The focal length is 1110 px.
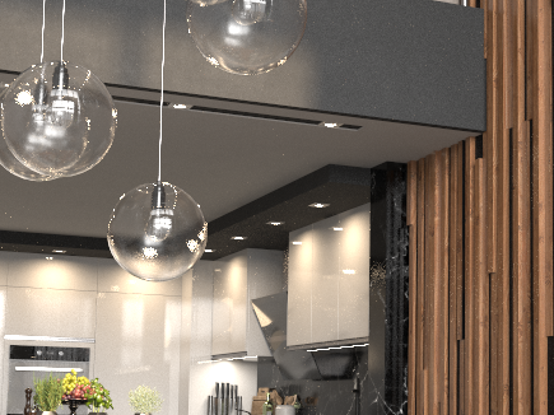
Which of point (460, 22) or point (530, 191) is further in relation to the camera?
point (460, 22)

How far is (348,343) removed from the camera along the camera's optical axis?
266 inches

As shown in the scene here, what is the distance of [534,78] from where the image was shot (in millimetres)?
4958

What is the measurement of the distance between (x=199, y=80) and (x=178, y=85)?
97 mm

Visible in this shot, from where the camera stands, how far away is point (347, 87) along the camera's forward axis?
5117mm

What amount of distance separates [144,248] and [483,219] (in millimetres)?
3017

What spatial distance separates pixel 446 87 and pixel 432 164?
1.92 ft

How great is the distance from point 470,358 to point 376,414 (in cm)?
82

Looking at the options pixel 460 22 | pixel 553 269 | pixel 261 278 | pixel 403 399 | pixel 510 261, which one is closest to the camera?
pixel 553 269

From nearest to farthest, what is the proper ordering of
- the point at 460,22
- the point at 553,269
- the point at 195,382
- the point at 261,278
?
the point at 553,269 < the point at 460,22 < the point at 261,278 < the point at 195,382

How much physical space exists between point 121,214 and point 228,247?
239 inches

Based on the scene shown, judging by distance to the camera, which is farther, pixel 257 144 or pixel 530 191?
pixel 257 144

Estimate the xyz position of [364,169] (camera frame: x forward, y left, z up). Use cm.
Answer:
(620, -49, 20)

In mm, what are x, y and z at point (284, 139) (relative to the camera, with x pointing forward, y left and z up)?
(5603, -39, 336)

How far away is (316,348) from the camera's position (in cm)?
730

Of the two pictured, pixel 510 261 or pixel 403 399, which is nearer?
pixel 510 261

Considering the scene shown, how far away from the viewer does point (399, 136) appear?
5.50 meters

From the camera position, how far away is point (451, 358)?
5444 mm

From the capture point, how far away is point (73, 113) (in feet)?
7.34

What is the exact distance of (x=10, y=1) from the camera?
4615 mm

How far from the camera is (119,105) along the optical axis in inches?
199

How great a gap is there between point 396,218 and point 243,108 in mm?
1324

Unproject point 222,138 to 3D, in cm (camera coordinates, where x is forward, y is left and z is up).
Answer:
(561, 27, 34)
